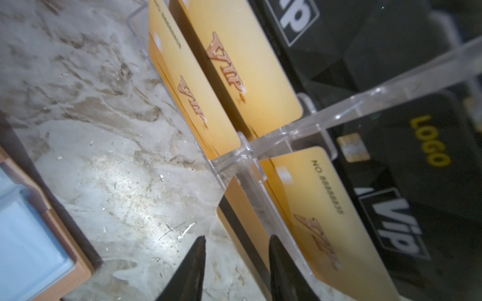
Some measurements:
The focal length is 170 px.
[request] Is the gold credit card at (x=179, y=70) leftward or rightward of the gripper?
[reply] left
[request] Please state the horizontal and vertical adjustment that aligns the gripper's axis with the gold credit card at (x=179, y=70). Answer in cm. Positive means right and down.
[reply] (-3.4, -8.2)
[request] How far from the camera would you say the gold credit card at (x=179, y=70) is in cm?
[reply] 9.8
